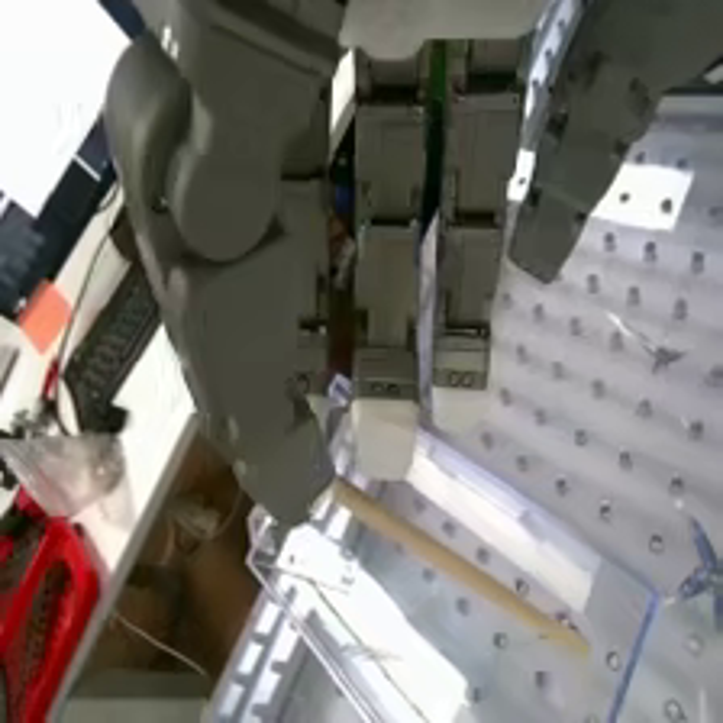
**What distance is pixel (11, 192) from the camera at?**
70 cm.

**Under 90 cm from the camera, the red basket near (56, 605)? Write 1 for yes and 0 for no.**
1

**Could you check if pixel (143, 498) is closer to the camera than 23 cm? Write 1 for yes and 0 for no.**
0

